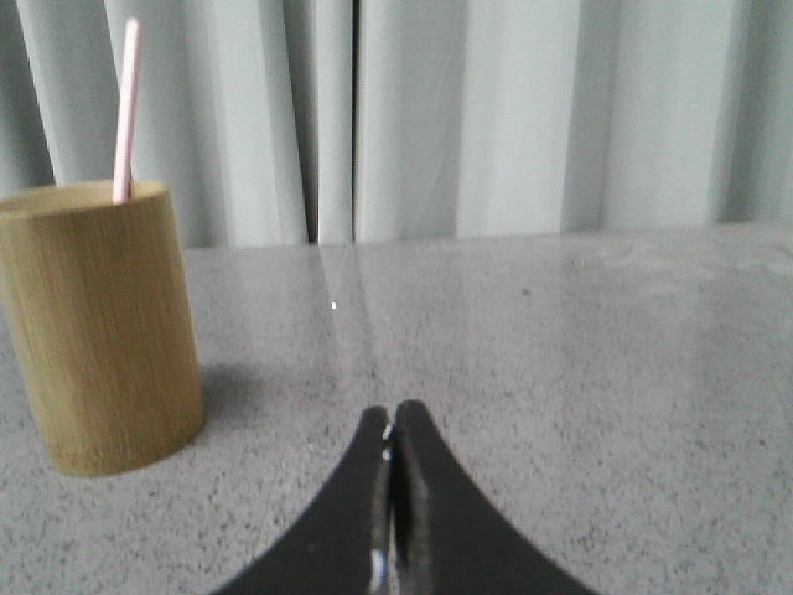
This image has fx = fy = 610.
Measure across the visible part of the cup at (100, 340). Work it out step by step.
Real size ≈ 14.9 cm
Edges: (76, 185), (121, 470)
Size in pixels = √((121 - 76)² + (470 - 185)²) = 289 px
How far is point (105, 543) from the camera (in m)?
0.253
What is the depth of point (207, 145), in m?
0.684
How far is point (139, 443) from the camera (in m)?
0.296
